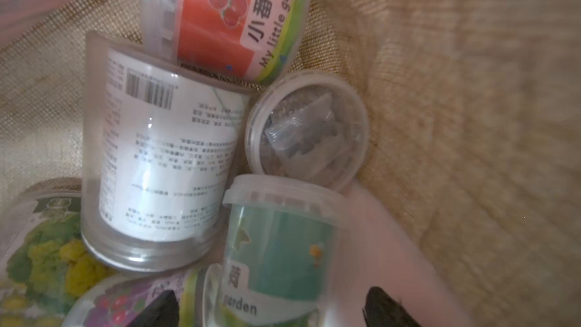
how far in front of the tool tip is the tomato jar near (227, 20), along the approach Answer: 5.2 cm
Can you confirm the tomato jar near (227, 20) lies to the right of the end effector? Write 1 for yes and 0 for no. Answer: 0
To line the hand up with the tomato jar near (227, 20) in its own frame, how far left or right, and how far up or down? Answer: left 2.0 cm / up 10.0 cm
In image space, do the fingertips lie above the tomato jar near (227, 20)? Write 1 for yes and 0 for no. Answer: 0
